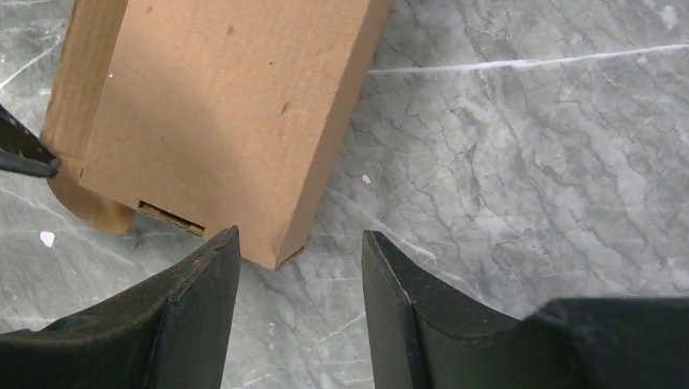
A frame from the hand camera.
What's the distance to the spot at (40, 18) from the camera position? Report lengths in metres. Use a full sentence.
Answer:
The distance from the camera to the spot at (40, 18) is 0.235 m.
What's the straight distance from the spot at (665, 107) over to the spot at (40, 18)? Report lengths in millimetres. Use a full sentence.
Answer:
Taking depth into account, the spot at (665, 107) and the spot at (40, 18) are 302 mm apart.
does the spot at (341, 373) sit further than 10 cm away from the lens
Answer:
Yes
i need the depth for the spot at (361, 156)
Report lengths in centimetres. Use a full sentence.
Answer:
The spot at (361, 156) is at a depth of 21.2 cm.
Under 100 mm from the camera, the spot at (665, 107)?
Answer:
No
